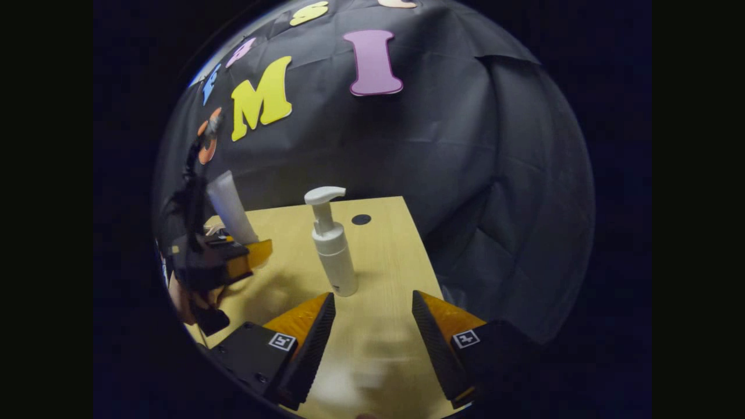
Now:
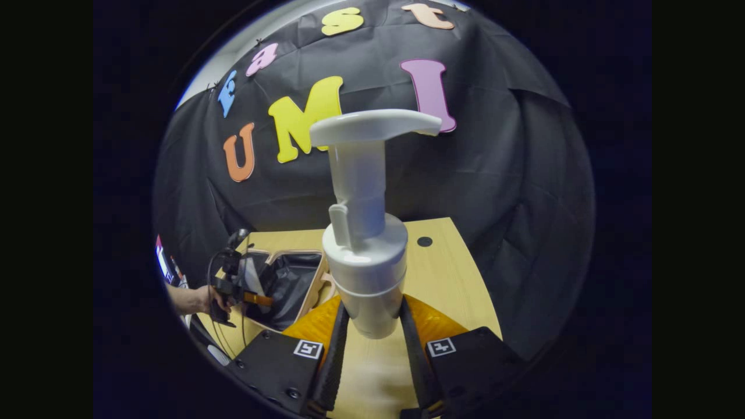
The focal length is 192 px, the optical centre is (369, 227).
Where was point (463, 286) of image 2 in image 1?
[396, 269]
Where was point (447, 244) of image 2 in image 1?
[391, 225]
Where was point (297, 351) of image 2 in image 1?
on the gripper
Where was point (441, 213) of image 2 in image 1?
[391, 191]
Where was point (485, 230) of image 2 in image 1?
[449, 213]
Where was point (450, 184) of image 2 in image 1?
[400, 155]
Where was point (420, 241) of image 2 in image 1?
[356, 219]
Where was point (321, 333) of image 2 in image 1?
on the gripper
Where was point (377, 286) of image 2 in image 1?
moved
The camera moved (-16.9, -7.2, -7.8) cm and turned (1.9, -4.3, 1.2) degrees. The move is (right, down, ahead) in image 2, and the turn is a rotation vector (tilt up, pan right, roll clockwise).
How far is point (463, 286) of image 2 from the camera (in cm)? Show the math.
Match in image 1: (396, 269)
Lens distortion: too large to triangulate
Depth ≈ 45.2 cm
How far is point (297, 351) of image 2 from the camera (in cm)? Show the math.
Match in image 1: it moves with the camera, so can't triangulate
Depth ≈ 6.5 cm
